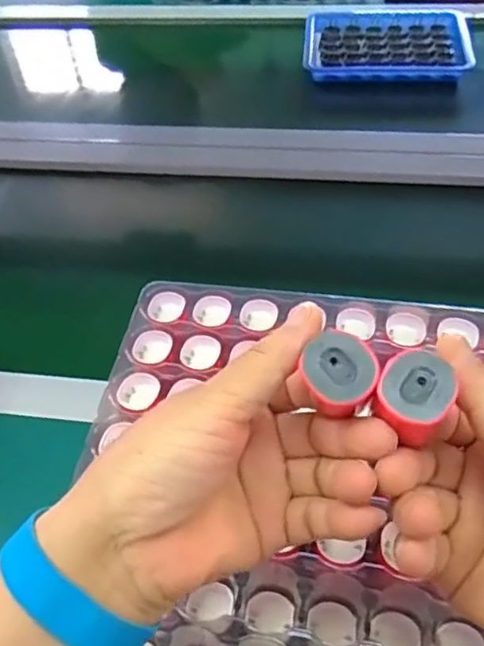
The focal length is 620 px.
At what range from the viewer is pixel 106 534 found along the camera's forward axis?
0.219 metres

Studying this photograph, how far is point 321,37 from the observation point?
0.873 metres

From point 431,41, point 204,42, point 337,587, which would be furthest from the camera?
point 204,42

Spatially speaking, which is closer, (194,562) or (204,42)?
(194,562)

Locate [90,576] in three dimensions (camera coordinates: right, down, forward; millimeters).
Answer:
(-55, 92, 221)

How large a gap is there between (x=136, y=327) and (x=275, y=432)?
0.689ft

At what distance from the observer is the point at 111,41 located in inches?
48.11

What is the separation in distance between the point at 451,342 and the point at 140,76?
118.3cm

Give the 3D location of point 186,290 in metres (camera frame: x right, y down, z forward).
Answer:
(-0.044, -0.025, 0.486)

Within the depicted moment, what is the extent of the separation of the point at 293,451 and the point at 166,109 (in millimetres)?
1189

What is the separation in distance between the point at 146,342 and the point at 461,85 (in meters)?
0.585

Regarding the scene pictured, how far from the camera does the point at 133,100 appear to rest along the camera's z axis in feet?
4.341

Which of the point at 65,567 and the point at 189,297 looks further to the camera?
the point at 189,297

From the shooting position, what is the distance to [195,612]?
374 mm

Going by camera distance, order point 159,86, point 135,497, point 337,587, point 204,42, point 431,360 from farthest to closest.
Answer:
point 204,42 → point 159,86 → point 337,587 → point 431,360 → point 135,497

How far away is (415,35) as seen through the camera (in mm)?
862

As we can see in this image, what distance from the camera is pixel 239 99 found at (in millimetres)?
1509

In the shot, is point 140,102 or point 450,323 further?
point 140,102

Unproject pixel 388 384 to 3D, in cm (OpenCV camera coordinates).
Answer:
(5.6, 2.4, 23.9)

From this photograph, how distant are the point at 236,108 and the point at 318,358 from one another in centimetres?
138.3

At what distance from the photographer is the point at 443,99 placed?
2.704 ft

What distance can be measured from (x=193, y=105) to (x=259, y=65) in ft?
0.709

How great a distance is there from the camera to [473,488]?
0.264 meters
